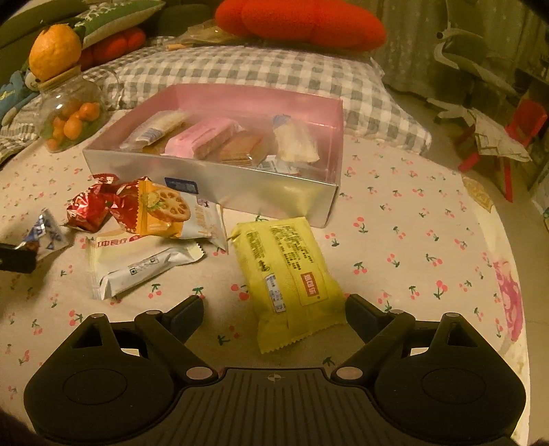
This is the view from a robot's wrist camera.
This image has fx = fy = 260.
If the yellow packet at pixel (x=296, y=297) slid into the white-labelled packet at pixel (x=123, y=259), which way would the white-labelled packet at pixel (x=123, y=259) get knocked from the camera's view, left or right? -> Left
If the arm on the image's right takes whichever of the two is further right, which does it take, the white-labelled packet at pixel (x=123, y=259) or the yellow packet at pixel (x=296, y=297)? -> The yellow packet
